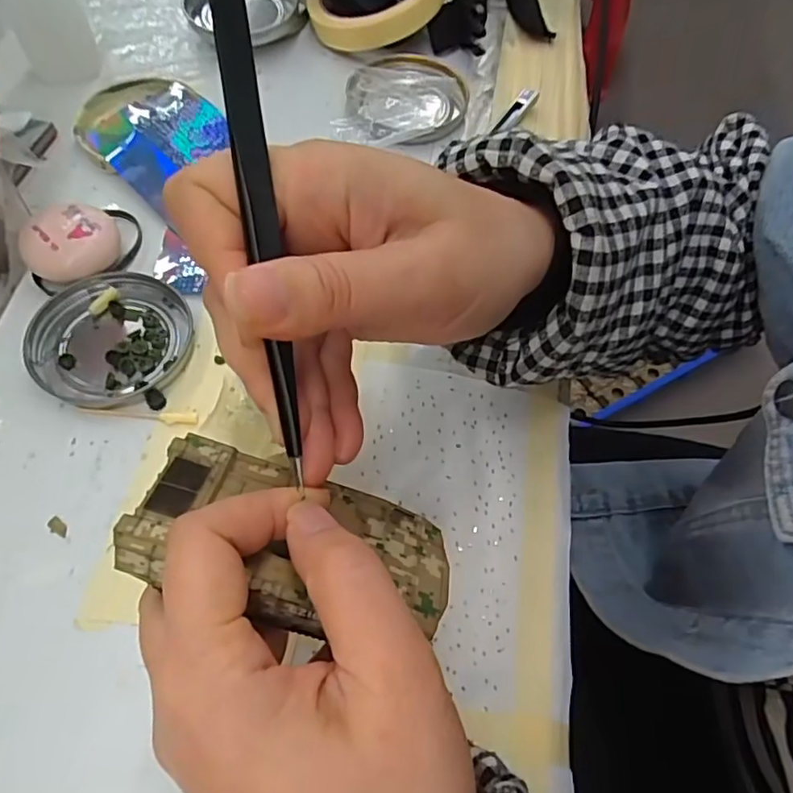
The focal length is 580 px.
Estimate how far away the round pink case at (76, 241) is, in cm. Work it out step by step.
Edge pixels: (18, 245), (121, 245)
Physical size ~ 5.5 cm
Size in the image = 121 - 18 = 103 px
Distance from the camera = focal length * physical size / size in the image = 580 * 5.5 / 103 = 31.0 cm
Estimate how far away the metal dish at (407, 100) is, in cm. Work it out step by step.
Edge pixels: (345, 100), (468, 100)
Physical size ~ 8.2 cm
Size in the image = 468 - 345 = 123 px
Distance from the camera = focal length * physical size / size in the image = 580 * 8.2 / 123 = 38.7 cm
